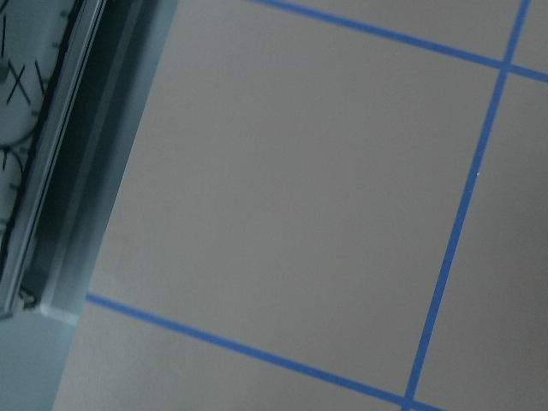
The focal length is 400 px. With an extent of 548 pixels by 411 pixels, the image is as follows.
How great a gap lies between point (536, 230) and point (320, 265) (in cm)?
25.0

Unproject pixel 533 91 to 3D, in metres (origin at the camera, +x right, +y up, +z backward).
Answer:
(0.301, 0.135, -0.459)

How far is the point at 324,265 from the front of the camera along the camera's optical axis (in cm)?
47.1

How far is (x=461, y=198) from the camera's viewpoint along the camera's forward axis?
1.515 feet

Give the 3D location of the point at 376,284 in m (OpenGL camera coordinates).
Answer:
(0.120, -0.091, -0.466)

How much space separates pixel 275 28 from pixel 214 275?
30.9 cm

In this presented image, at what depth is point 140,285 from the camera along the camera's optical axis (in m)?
0.487

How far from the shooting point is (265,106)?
1.584 ft

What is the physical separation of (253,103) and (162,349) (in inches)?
12.60

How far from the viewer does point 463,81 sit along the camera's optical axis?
0.465 m

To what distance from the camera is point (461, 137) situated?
464mm

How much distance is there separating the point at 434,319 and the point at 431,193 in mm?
147

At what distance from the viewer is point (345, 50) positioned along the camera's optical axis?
0.477 m

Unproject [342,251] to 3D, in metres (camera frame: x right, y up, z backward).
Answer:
(0.082, -0.052, -0.470)

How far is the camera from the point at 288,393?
0.470 metres

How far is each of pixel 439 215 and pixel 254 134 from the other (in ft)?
0.782

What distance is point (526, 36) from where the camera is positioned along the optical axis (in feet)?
1.513

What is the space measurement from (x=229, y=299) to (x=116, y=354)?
0.509 ft
